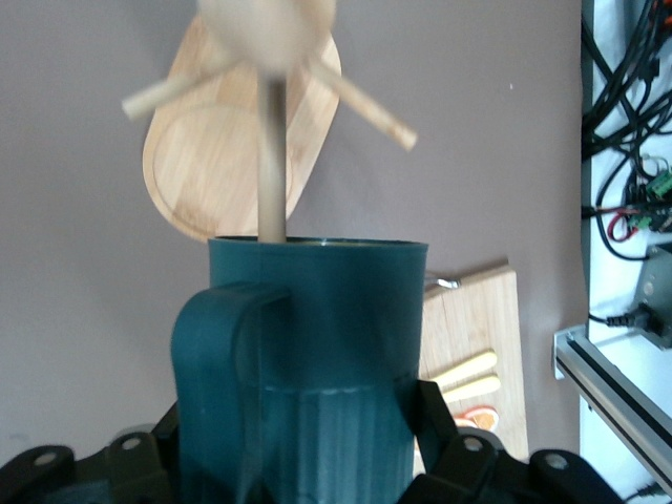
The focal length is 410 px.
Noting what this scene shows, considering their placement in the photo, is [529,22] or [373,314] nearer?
[373,314]

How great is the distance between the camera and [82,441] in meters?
0.48

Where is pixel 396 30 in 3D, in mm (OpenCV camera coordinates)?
(47, -187, 334)

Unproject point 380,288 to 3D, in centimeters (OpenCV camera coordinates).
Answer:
(1.2, 0.9, 11.6)

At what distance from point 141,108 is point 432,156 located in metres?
0.26

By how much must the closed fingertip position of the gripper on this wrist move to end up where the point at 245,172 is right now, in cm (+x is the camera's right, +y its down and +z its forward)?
(-7.3, -13.6, 19.6)

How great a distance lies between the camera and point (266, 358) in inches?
4.51

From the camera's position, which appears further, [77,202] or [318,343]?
[77,202]

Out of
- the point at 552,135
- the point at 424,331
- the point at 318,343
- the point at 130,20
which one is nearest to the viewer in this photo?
the point at 318,343

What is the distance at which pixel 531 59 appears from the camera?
35.8 centimetres

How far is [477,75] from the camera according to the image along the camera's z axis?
0.36 meters

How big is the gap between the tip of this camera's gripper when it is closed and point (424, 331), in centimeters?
31.3

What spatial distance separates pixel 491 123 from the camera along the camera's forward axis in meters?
0.38

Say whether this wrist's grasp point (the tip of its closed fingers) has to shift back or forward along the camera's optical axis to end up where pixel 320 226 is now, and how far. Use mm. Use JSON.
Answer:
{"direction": "forward", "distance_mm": 238}

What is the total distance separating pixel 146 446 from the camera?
0.11m

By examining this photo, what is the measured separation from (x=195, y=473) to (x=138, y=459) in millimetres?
16

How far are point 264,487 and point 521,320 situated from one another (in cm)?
44.0

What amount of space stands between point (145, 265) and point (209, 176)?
0.12 m

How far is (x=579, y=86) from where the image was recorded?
0.37 m

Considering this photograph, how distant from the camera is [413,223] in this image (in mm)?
414

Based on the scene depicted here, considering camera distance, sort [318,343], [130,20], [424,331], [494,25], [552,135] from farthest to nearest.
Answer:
1. [424,331]
2. [552,135]
3. [494,25]
4. [130,20]
5. [318,343]

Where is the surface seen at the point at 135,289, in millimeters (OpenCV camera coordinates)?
(-204, 33, 406)

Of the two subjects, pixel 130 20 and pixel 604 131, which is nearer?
pixel 130 20

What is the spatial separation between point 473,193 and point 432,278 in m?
0.10

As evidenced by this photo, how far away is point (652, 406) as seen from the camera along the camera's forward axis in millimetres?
406

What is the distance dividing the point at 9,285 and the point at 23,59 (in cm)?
20.8

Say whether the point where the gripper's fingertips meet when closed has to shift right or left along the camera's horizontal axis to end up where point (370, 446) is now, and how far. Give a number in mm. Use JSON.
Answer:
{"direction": "right", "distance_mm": 20}
